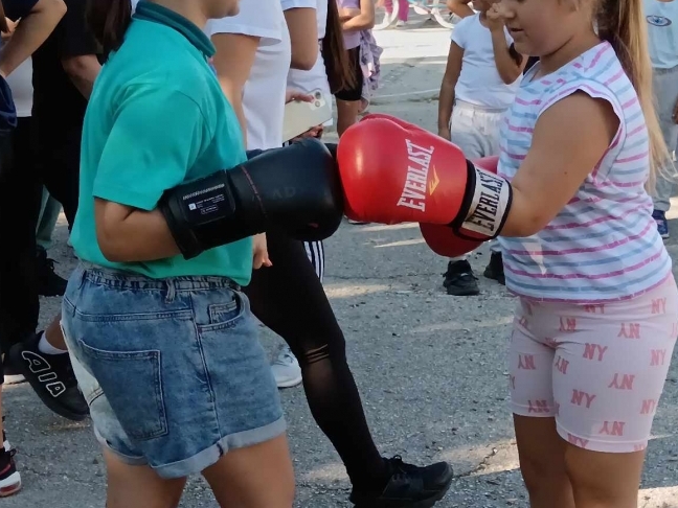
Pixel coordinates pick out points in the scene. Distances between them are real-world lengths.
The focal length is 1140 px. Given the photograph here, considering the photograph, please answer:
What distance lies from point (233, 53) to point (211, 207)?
0.99 metres

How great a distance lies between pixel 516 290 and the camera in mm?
2322

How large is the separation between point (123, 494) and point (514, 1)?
1205 millimetres

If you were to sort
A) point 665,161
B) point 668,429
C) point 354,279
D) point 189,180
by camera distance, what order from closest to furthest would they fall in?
point 189,180 < point 665,161 < point 668,429 < point 354,279

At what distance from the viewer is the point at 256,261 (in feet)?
8.05

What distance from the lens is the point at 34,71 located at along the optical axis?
4.13 m

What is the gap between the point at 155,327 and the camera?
2064 mm

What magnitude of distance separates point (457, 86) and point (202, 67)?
327 centimetres

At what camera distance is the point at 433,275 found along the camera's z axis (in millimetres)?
5349

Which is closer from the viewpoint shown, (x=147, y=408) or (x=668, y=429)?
(x=147, y=408)

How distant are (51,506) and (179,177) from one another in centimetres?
168

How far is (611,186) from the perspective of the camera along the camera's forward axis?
2169 mm

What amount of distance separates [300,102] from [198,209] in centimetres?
189

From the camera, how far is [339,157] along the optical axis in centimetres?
202

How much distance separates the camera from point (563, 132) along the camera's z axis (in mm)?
2065

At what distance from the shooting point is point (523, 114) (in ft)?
7.31

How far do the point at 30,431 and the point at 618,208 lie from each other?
2.32 metres

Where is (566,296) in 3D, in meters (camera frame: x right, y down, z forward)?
(0.45, 0.08, 2.22)

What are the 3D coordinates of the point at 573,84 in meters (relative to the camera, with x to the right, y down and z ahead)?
(0.44, -0.32, 2.09)

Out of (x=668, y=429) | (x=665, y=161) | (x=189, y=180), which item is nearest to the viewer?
(x=189, y=180)

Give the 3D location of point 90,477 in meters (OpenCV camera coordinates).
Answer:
(-0.74, 0.67, 3.46)

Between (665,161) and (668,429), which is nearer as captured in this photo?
(665,161)
